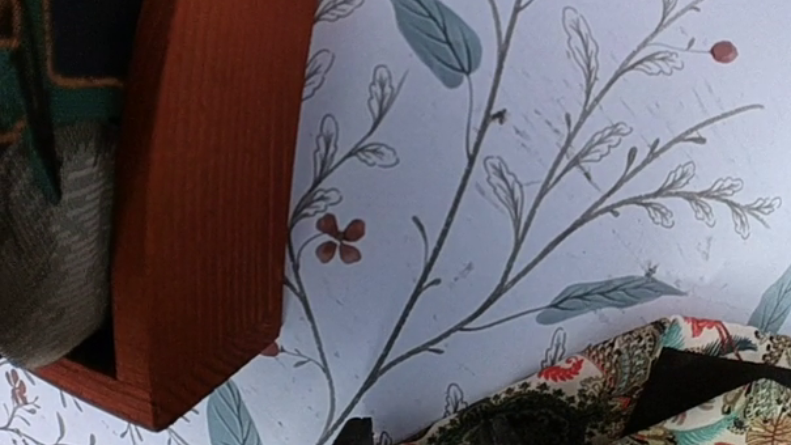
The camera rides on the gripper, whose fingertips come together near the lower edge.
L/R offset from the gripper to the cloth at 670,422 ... 0.053 m right
